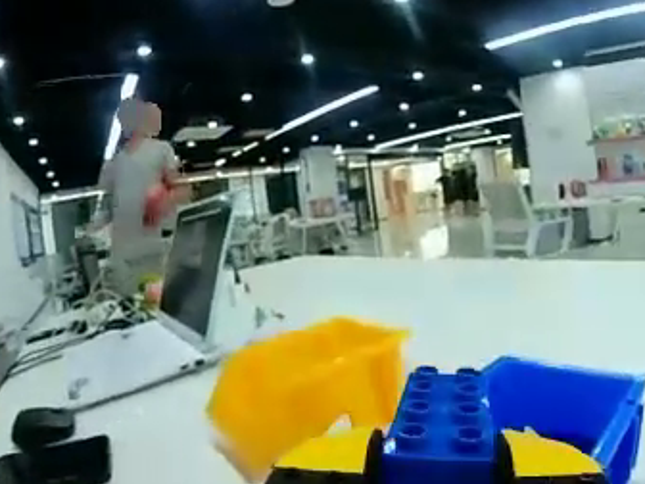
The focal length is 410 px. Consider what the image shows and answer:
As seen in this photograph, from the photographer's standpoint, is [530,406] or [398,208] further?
[398,208]

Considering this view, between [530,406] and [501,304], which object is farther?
[501,304]

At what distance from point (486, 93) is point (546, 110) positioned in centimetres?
78.8

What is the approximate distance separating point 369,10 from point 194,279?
10.804ft

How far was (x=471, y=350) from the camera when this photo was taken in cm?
46.9

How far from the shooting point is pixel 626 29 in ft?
9.69

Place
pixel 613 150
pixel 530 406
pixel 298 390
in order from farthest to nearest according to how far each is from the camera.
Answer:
pixel 613 150 → pixel 298 390 → pixel 530 406

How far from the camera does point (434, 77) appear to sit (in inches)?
179.09

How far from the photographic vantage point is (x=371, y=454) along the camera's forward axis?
9.3 cm

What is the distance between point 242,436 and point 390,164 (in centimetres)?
485.8

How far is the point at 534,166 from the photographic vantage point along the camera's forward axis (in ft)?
13.86

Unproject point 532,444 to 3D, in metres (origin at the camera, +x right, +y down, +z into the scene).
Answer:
(0.052, 0.055, 0.087)

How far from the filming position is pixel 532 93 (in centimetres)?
421.3

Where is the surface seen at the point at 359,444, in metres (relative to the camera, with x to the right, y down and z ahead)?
(0.007, 0.051, 0.094)

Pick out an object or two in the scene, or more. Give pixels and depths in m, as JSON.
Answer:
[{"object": "blue block", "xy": [442, 440], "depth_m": 0.099}, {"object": "blue bin", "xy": [592, 402], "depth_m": 0.195}]

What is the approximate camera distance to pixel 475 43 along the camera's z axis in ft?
12.12

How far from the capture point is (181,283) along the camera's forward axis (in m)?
0.73

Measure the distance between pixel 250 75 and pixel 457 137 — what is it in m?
2.61
